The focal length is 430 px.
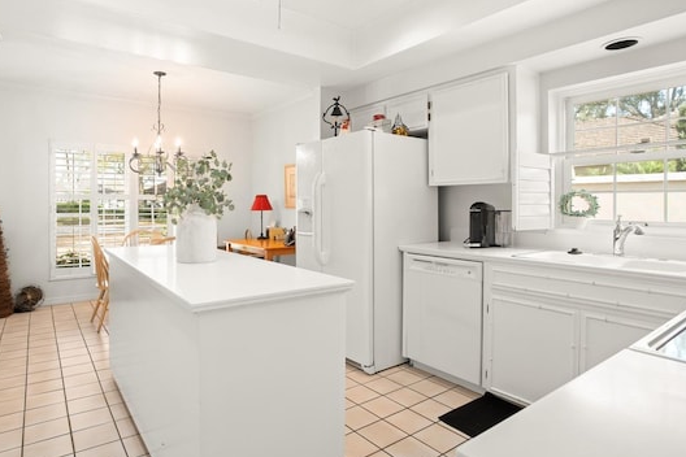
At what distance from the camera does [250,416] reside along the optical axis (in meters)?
1.60

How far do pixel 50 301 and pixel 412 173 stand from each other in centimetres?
470

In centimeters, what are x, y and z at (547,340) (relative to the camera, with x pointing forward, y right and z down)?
(258, 119, 65)

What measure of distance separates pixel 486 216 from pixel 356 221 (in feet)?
3.19

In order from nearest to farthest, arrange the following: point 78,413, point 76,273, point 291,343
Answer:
point 291,343 → point 78,413 → point 76,273

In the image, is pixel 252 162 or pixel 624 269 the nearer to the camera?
pixel 624 269

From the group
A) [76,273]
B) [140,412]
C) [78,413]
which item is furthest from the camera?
[76,273]

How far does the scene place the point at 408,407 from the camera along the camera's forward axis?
2787 mm

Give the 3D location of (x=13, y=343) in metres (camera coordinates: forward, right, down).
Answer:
(3.84, -3.00, 1.04)

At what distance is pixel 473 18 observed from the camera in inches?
108

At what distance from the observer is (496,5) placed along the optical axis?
2.62 meters

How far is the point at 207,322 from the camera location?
1487 millimetres

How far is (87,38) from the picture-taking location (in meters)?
2.79

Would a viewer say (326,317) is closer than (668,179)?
Yes

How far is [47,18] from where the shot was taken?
102 inches

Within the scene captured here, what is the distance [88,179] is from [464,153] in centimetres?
469

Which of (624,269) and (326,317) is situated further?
(624,269)

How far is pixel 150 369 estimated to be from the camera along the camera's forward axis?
202cm

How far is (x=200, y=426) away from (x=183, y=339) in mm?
305

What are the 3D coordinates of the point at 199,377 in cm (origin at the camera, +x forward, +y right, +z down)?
(147, -49, 51)

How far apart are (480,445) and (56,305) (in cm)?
592

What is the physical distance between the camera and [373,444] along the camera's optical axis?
7.72 feet

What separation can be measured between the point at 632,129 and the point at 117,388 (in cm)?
396
